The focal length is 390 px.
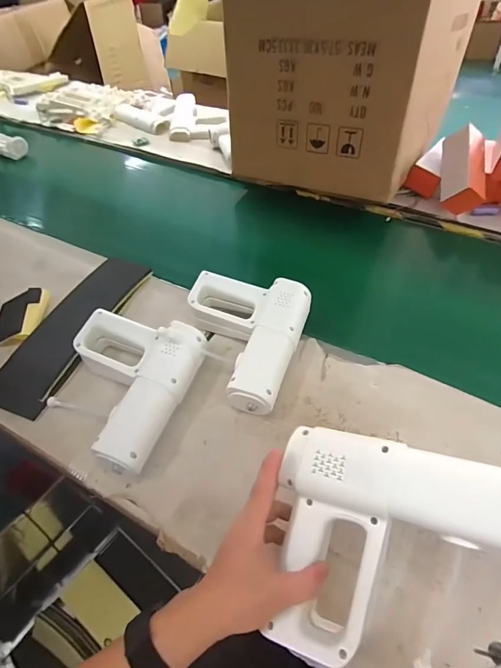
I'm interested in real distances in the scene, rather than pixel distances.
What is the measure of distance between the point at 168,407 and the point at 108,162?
4.982ft

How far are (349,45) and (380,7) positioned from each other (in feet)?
0.211

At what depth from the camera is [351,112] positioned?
0.717 metres

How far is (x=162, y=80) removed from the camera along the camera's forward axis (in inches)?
89.40

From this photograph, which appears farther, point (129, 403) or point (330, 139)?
point (330, 139)

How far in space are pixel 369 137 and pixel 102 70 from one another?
6.411 ft

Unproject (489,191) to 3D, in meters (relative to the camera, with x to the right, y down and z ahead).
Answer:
(0.518, -0.308, 0.845)

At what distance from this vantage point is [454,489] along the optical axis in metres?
0.317

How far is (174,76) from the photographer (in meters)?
2.345

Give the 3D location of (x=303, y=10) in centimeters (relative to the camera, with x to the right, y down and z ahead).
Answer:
(8.9, -54.8, 66.0)

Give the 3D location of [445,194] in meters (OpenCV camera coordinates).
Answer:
(0.403, -0.287, 0.804)

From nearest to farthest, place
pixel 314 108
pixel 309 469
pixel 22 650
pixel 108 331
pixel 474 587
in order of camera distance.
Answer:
pixel 309 469
pixel 474 587
pixel 108 331
pixel 314 108
pixel 22 650

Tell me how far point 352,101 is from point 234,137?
271mm

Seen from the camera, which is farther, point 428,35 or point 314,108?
point 314,108

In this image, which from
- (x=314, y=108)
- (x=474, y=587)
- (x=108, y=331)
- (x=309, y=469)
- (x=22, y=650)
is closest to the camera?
(x=309, y=469)

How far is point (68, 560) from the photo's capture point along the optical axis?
39.58 inches

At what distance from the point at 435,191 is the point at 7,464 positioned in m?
1.165

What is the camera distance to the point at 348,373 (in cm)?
56.9

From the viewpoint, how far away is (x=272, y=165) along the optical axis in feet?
2.788

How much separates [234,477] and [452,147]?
31.65 inches

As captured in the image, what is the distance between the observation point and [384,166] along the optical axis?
0.749 m

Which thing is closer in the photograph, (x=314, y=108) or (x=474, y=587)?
(x=474, y=587)

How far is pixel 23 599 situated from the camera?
914 mm
